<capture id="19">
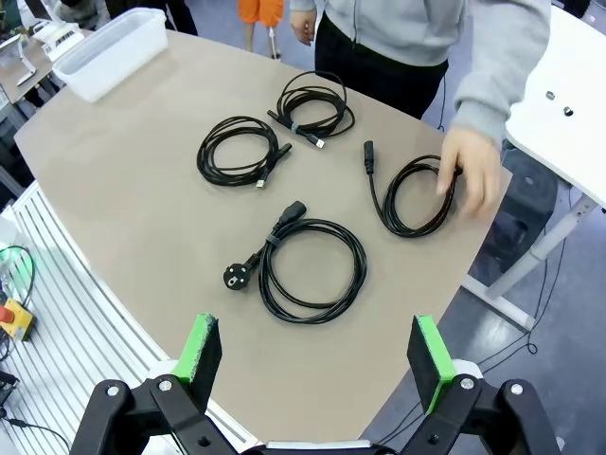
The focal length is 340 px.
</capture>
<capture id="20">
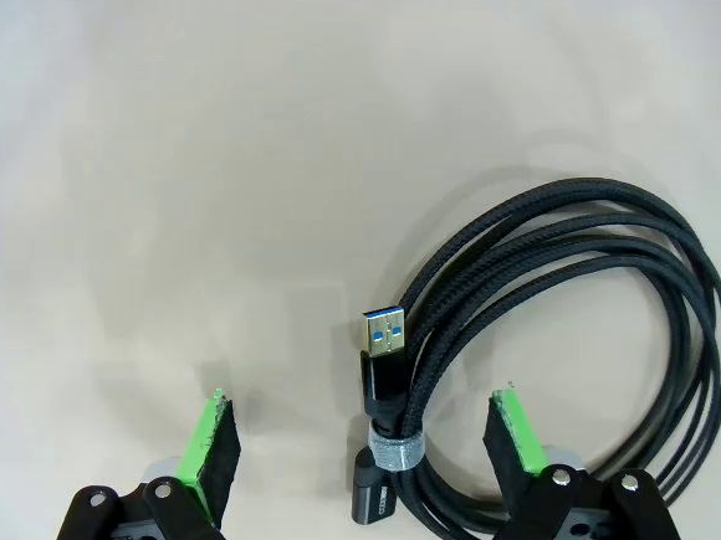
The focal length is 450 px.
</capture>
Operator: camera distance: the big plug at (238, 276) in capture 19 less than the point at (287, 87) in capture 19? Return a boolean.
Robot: true
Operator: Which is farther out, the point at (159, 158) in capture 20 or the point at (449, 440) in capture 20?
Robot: The point at (449, 440) in capture 20 is farther.
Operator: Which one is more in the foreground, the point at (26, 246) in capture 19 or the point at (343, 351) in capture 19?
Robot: The point at (343, 351) in capture 19 is nearer.
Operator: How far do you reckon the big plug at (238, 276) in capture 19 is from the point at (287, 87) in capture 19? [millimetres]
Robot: Somewhere around 441 mm.
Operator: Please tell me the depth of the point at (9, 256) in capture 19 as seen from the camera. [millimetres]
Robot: That's 709 mm.
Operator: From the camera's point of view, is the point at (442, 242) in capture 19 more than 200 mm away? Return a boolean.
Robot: true
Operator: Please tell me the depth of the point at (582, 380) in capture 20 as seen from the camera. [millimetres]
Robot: It's about 157 mm away.
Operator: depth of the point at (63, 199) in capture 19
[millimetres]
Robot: I'd estimate 607 mm.
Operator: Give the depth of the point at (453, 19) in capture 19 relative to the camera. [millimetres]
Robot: Maybe 606 mm.
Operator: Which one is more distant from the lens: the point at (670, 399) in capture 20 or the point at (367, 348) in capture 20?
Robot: The point at (670, 399) in capture 20 is deeper.
